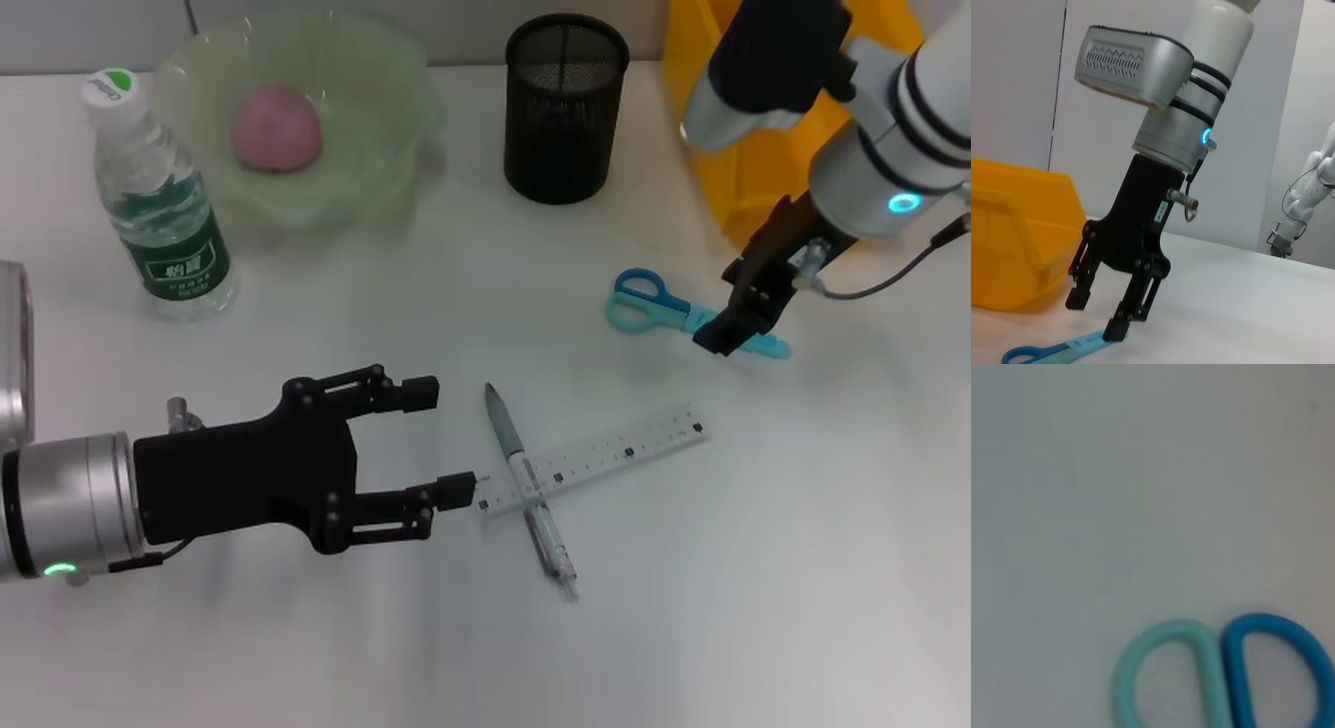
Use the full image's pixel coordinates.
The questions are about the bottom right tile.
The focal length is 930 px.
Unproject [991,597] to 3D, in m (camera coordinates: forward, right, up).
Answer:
(0.219, -0.038, -0.012)

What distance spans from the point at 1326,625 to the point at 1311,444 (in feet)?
0.156

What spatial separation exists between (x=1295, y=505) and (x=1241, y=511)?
0.014 metres

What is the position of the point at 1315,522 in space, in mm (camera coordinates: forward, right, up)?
(241, 41, 6)

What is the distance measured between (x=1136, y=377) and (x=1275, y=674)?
8.3 cm

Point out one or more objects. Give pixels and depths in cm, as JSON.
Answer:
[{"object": "scissors", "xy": [1230, 713], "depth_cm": 22.1}]

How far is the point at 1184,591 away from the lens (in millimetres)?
229

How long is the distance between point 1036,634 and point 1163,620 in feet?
0.100

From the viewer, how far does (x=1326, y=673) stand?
0.742 ft

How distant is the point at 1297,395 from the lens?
0.251m

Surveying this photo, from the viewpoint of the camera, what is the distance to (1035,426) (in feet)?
0.770

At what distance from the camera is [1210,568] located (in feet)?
0.761

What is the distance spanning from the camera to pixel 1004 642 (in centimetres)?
21.7

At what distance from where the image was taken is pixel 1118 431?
23.9 centimetres

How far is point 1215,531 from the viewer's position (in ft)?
0.771
